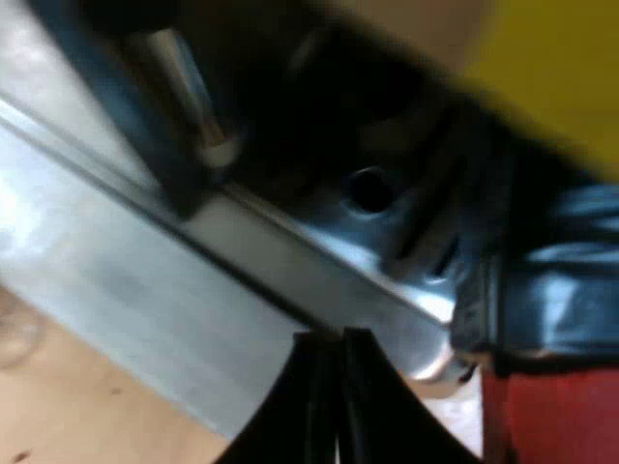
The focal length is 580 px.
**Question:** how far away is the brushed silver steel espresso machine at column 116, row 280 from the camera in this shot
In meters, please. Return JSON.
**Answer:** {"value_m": 0.228}

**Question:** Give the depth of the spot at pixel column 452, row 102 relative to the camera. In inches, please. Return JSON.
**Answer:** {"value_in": 9.5}

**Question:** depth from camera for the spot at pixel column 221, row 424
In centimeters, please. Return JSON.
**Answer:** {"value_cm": 21.6}

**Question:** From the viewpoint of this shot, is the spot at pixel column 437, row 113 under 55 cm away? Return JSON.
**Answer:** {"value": true}

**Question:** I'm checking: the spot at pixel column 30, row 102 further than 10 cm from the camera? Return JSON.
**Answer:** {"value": true}

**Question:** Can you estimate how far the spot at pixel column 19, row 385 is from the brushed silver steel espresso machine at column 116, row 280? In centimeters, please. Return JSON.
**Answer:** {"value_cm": 8.5}

